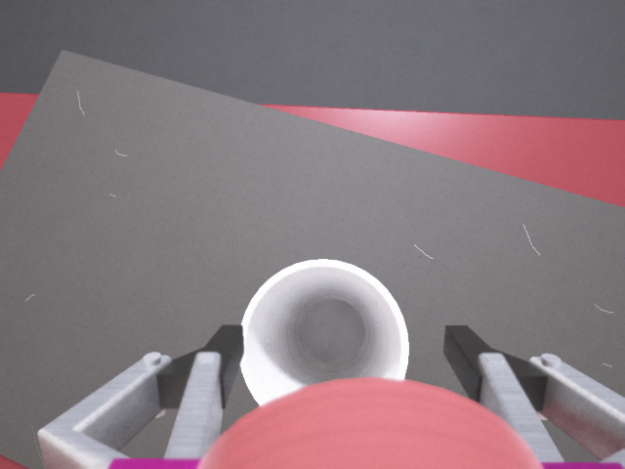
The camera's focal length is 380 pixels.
1. Where do I need to move, side to side and up and down, to be pointing at the point at (192, 128)?
[a] left 114 millimeters, down 72 millimeters [b] right 114 millimeters, down 72 millimeters [c] left 114 millimeters, up 72 millimeters [d] right 114 millimeters, up 72 millimeters
c
2. How far must the end effector move forward until its tips are level with the cup?
[a] 61 millimeters [b] 127 millimeters
b
3. left or right to line up w/ the point at (180, 277)?
[a] right [b] left
b
4. What's the fingertip-to-target distance if the target is the point at (374, 289)?
[a] 44 millimeters [b] 20 millimeters
a
5. What's the along-axis gap between the gripper tips and the point at (180, 277)?
[a] 225 millimeters [b] 155 millimeters [c] 325 millimeters
b
6. how far till the fingertips are even with the point at (192, 128)
[a] 137 millimeters [b] 209 millimeters
b
